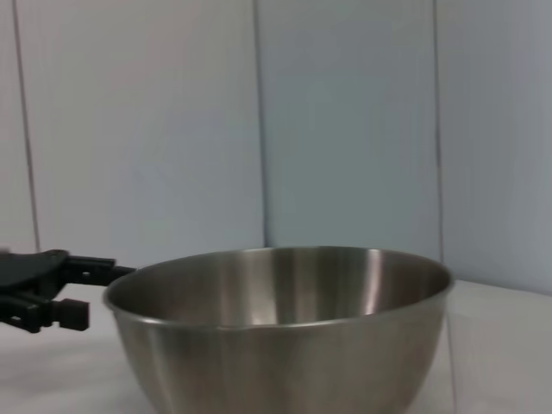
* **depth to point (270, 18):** 0.937 m
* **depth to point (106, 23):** 0.805 m
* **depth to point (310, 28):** 0.869 m
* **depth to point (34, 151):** 0.770 m
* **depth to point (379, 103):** 0.788 m
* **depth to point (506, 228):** 0.663 m
